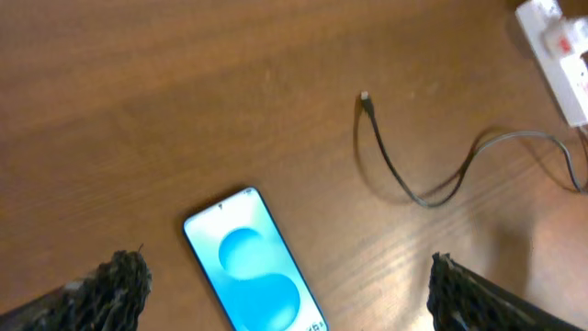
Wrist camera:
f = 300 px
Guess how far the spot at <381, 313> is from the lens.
0.310 m.

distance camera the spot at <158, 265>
0.254 m.

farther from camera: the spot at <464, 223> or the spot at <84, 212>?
The spot at <464, 223>.

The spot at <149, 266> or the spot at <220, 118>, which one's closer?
The spot at <149, 266>.

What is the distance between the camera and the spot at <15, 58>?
0.246 m.

